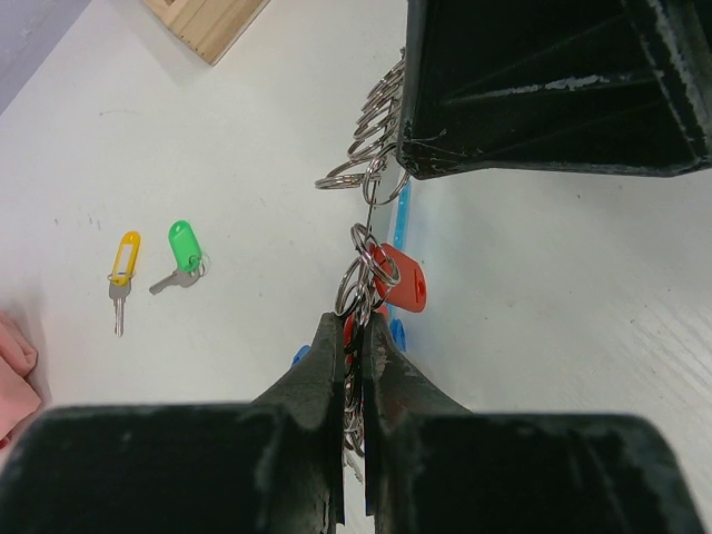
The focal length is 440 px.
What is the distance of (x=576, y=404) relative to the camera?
0.719 ft

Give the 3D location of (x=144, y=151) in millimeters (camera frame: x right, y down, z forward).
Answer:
(-199, -104, 392)

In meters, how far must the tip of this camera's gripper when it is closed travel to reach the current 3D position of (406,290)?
0.029

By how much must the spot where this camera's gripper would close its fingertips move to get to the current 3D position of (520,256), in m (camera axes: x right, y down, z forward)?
(0.091, -0.025, 0.095)

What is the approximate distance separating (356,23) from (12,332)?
398 mm

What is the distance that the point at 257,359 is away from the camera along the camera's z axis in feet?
0.984

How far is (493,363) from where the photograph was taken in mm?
239

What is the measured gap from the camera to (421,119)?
0.110 m

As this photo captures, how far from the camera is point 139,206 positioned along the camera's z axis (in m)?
0.380

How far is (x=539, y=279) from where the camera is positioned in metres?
0.238

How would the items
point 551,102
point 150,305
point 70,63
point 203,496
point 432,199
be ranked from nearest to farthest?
point 203,496, point 551,102, point 432,199, point 150,305, point 70,63

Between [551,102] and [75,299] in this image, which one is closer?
[551,102]

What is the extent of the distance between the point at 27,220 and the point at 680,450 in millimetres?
569

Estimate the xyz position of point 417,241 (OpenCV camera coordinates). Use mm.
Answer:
(34, -15, 270)

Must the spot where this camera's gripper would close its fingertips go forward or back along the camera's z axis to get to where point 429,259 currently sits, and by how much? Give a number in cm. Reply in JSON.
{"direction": "forward", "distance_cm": 11.5}

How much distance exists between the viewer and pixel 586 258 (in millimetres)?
230

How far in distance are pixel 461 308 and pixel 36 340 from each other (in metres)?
0.394

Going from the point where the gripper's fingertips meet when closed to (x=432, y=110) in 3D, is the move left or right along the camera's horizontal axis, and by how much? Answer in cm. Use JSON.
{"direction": "right", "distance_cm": 1.9}

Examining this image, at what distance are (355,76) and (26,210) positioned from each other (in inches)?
15.00

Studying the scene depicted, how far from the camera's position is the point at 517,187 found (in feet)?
0.828

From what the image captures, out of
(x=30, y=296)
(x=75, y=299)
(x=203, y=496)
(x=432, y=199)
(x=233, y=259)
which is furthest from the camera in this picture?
(x=30, y=296)

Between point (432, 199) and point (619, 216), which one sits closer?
point (619, 216)

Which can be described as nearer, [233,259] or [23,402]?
[233,259]

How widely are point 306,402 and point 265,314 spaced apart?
23.5 cm

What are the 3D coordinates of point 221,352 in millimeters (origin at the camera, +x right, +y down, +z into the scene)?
(-102, 62, 313)

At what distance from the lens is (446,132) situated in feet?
0.366

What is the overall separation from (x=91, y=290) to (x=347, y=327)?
347 mm
